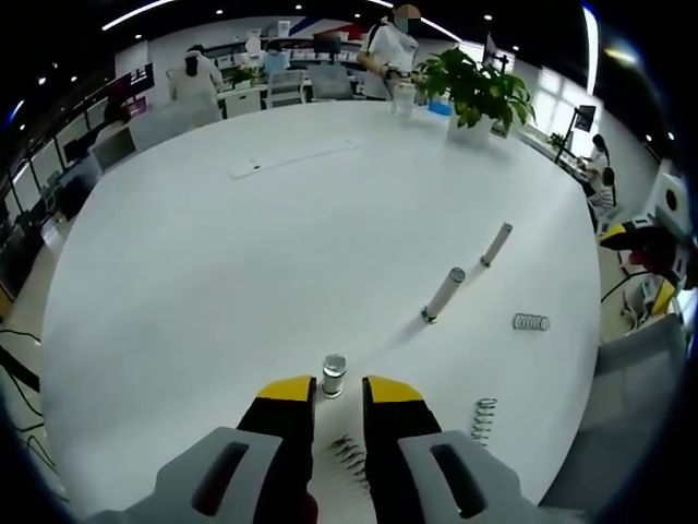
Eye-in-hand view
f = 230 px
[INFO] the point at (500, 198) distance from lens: 35 centimeters
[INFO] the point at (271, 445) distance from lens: 5 centimeters
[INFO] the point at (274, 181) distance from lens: 32 centimeters
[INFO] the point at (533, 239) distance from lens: 28 centimeters
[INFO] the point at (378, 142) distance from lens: 46 centimeters
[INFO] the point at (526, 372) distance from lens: 15 centimeters
